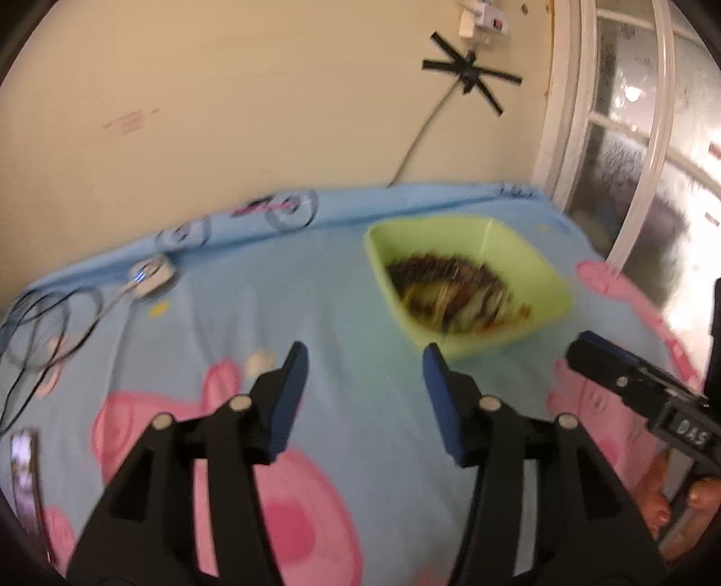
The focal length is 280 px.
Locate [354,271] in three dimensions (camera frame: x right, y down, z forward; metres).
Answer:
(-0.011, -0.017, 0.311)

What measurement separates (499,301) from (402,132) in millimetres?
287

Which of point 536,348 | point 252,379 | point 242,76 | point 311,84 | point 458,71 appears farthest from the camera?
point 458,71

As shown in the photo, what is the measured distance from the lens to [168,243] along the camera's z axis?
0.305 m

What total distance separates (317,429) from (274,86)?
378mm

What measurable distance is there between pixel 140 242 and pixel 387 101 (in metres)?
0.407

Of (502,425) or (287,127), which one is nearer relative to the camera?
(502,425)

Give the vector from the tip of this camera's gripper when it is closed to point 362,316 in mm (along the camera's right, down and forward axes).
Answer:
(-2, -7, 130)

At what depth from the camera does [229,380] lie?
20.1cm

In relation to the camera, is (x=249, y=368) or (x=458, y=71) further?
(x=458, y=71)

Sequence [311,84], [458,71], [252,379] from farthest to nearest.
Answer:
[458,71] → [311,84] → [252,379]

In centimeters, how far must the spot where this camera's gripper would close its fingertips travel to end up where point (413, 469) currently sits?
9.7

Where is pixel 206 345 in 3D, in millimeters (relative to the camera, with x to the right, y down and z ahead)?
(-147, 56, 226)

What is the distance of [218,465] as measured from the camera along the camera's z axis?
5.0cm

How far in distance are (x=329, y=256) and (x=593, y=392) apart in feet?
1.081

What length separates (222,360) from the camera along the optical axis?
215 mm

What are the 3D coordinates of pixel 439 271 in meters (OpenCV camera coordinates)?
(0.080, -0.016, 0.290)

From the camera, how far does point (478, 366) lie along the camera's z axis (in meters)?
0.217

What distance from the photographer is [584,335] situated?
116mm

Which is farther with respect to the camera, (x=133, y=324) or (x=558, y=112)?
(x=558, y=112)

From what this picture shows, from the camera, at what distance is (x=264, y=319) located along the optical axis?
254 mm

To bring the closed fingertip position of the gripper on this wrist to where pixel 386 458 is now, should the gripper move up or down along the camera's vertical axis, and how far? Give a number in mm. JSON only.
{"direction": "down", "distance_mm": 81}

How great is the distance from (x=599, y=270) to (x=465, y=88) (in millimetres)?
368

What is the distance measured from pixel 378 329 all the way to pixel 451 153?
351mm

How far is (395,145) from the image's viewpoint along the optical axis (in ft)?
1.271

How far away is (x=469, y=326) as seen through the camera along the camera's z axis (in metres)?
0.243

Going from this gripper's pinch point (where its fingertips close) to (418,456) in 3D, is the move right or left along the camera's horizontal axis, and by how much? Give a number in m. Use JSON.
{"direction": "right", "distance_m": 0.037}
